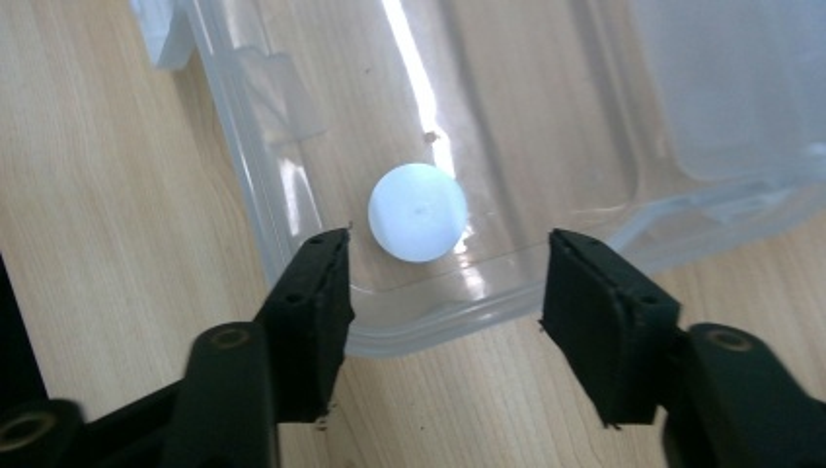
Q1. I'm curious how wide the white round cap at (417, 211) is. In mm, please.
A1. 39

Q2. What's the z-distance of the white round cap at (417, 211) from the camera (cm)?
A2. 16.9

